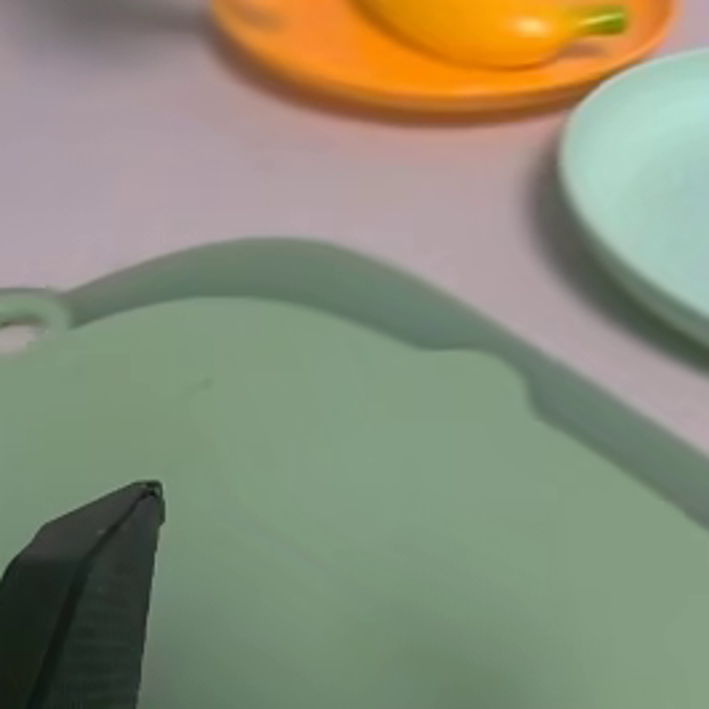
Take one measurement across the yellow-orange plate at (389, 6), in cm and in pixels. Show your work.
Real size ≈ 19.5 cm
Edge pixels: (211, 6), (675, 6)
Size in the image = 675 - 211 = 464 px
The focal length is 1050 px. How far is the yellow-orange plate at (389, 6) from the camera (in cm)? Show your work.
Depth = focal length × real size / size in the image = 1050 × 19.5 / 464 = 44.1 cm
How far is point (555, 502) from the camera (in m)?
0.263
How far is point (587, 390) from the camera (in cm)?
29.4
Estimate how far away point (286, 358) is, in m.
0.300
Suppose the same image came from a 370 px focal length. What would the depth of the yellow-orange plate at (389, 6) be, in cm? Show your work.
Depth = focal length × real size / size in the image = 370 × 19.5 / 464 = 15.5 cm
